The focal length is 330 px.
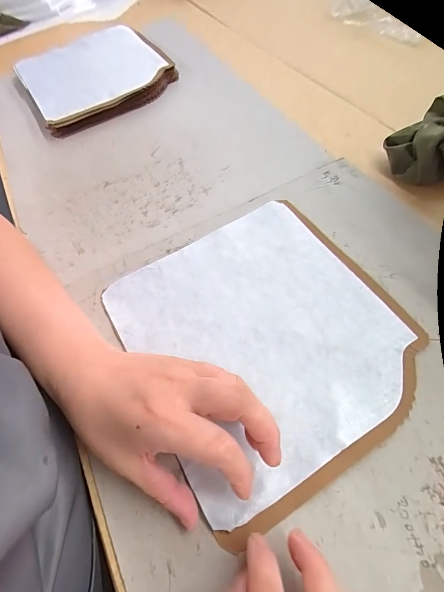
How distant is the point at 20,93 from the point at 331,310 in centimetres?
60.8

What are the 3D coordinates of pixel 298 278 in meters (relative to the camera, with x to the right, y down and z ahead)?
(0.072, -0.016, 0.305)

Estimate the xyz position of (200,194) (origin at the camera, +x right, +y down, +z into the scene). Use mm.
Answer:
(-25, -119, 383)

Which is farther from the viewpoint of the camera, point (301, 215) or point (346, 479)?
point (301, 215)

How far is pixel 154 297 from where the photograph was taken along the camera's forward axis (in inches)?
12.08

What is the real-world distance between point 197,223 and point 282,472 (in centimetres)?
24.9

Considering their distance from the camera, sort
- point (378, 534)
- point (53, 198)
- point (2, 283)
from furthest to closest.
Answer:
point (53, 198), point (2, 283), point (378, 534)

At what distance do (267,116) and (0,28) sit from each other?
588 millimetres

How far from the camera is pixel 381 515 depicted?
0.685ft

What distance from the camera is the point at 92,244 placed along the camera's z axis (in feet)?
1.149

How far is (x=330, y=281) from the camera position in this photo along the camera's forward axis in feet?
0.990

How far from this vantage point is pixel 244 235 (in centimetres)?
34.1

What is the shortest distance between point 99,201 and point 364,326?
319 millimetres

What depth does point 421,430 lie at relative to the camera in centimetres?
23.4

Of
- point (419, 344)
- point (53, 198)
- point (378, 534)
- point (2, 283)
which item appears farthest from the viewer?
point (53, 198)

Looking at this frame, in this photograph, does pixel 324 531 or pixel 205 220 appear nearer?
pixel 324 531

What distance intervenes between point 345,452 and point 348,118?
0.408 metres

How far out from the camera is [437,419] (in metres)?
0.236

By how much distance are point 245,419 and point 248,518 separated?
0.074m

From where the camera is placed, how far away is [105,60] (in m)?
0.545

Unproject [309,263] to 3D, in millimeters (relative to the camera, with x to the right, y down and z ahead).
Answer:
(85, -32, 317)

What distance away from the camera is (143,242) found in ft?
1.133

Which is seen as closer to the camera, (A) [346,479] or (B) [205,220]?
(A) [346,479]
